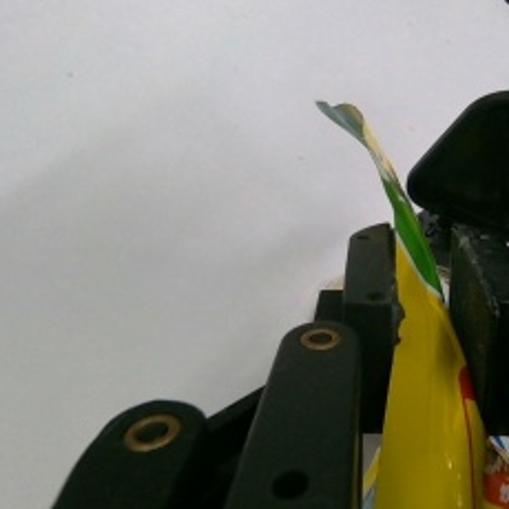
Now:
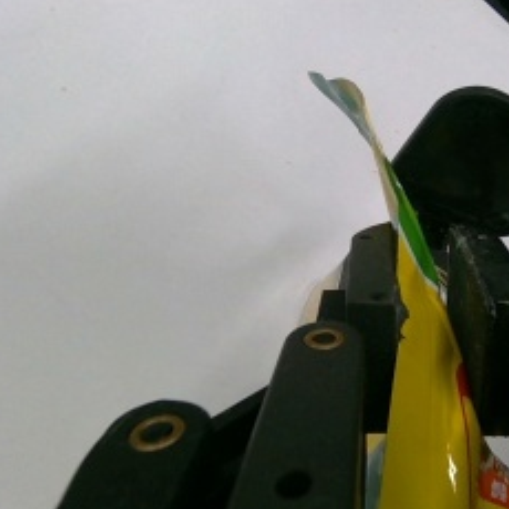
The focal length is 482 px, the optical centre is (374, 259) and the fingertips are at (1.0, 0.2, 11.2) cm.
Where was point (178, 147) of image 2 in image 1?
[187, 138]
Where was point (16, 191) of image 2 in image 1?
[20, 181]
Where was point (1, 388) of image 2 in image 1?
[1, 385]
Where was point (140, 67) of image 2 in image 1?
[149, 53]
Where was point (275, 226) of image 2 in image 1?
[285, 223]
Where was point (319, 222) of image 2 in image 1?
[330, 220]
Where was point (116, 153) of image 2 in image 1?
[123, 143]
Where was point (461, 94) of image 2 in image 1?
[498, 98]
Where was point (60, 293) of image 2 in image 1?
[64, 288]
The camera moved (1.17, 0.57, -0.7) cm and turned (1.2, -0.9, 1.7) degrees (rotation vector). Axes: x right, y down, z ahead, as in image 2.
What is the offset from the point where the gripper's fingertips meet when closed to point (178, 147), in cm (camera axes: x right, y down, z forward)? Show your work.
In image 1: (187, 138)
Lens distortion: small
Without the rotation = (187, 138) rotated by (-1.2, 0.9, -1.7) degrees = (193, 155)
Shift in x = 193 − 178 = 15 px
Pixels from centre = 193 − 374 = -181 px
Depth = (focal length × move right − pixels from centre × move ahead) ÷ shift = (482 × 1.17 − (-181) × (-0.7)) ÷ 15 = (563.94 − 126.7) ÷ 15 = 437.24 ÷ 15 = 29.1 cm
Right of the camera = (x − centre x) × depth ÷ focal length = (178 − 374) × 29.1 ÷ 482 = -11.8 cm
Down from the camera = (y − centre y) × depth ÷ focal length = (147 − 259) × 29.1 ÷ 482 = -6.8 cm
From the fingertips = (right, down, depth) − fingertips = (-11.8, -6.8, 29.1) − (1.0, 0.2, 11.2) = (-12.8, -7.0, 17.9) cm
Between the fingers? no
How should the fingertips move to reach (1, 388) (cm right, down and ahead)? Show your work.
In image 1: (1, 385)
Lens distortion: small
Without the rotation = (1, 385) rotated by (-1.2, 0.9, -1.7) degrees = (15, 405)
Shift in y = 405 − 388 = 17 px
Pixels from centre = 405 − 259 = 146 px
Depth = (focal length × move down − pixels from centre × move ahead) ÷ shift = (482 × 0.57 − 146 × (-0.7)) ÷ 17 = (274.74 − (-102.2)) ÷ 17 = 376.94 ÷ 17 = 22.2 cm
Right of the camera ≈ -17.4 cm
Down from the camera ≈ 6.0 cm
From the fingertips = (right, down, depth) − fingertips = (-17.4, 6.0, 22.2) − (1.0, 0.2, 11.2) = (-18.4, 5.8, 11.0) cm
Between the fingers? no
